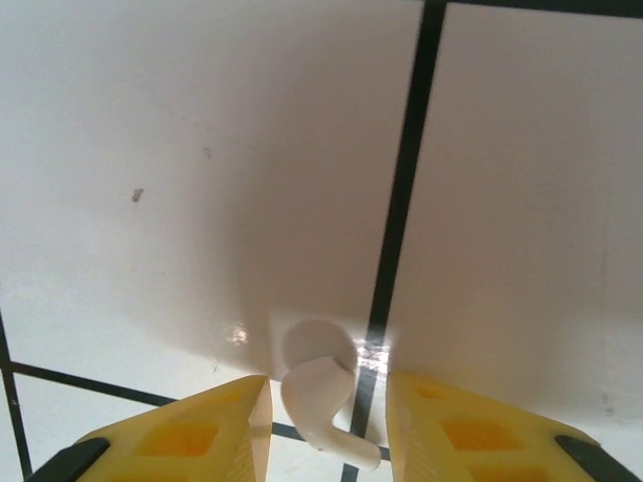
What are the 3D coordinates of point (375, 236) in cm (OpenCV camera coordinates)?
(1.1, -0.1, 8.3)

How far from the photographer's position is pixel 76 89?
0.276ft

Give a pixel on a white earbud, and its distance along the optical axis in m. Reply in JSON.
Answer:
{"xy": [315, 397], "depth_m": 0.092}

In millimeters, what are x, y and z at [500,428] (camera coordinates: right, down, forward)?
(30, 31, 68)

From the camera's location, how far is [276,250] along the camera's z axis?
88 mm

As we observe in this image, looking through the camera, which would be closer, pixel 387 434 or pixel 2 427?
pixel 387 434

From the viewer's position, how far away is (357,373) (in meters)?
0.095

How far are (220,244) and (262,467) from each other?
0.153 ft

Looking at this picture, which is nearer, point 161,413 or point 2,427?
point 161,413

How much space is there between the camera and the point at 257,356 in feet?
0.324

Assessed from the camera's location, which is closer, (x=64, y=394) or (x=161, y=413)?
(x=161, y=413)

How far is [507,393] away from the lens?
90 millimetres

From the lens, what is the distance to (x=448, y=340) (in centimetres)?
8.8

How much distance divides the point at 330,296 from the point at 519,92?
0.053 metres

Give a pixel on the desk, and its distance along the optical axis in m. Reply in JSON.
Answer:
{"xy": [141, 143], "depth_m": 0.086}

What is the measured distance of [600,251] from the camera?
3.01 inches

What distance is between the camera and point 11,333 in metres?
0.111
